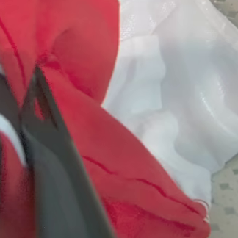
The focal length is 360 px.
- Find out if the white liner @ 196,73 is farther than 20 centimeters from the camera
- yep
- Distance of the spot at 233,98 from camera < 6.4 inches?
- nope
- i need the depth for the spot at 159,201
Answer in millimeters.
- 131 millimeters
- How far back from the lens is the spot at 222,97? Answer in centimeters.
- 26.0 centimeters
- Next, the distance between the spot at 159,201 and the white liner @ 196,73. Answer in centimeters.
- 14.4 centimeters
